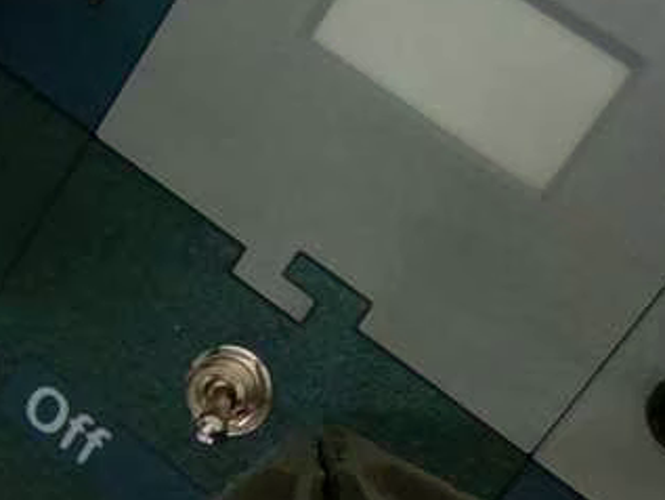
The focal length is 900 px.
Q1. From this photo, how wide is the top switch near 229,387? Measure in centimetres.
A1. 1.7 centimetres

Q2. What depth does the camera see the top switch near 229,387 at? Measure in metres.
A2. 0.168 metres

